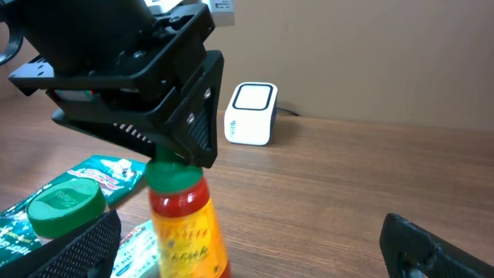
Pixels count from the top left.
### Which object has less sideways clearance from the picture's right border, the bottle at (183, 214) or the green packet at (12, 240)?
The bottle

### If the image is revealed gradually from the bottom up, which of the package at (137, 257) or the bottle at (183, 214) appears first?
The package

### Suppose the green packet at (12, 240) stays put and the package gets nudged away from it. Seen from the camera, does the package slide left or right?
Right

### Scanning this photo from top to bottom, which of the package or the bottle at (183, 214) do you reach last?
The package

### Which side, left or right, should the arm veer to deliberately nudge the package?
Left

